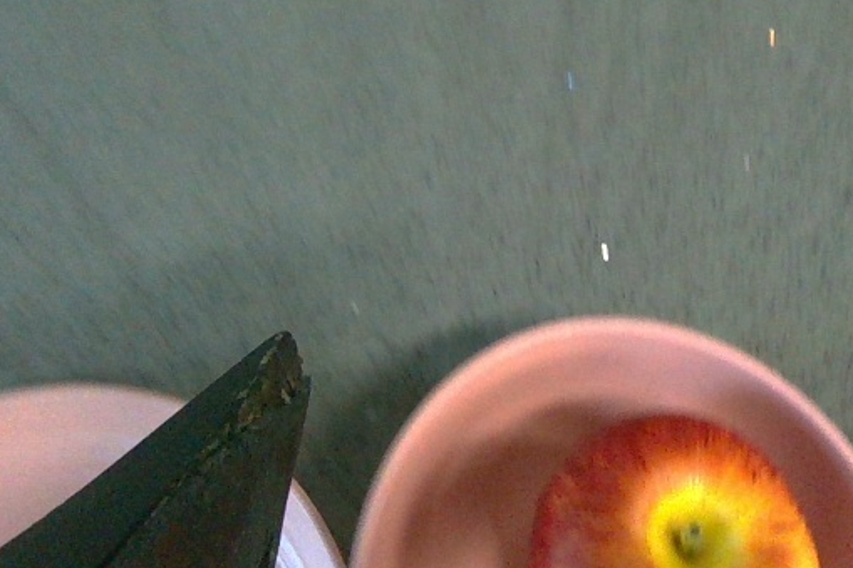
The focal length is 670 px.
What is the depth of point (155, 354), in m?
0.237
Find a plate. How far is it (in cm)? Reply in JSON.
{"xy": [44, 438], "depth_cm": 19.5}
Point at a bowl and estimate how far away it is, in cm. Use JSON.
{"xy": [446, 521], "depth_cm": 19.4}
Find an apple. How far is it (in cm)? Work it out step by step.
Position in the image: (666, 505)
Endpoints: (538, 504), (795, 504)
Size in pixels = 795 - 538 = 257 px
Physical size ~ 6.1 cm
Distance = focal length * physical size / size in pixels = 670 * 6.1 / 257 = 15.9 cm
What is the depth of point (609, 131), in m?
0.320
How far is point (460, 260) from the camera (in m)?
0.269
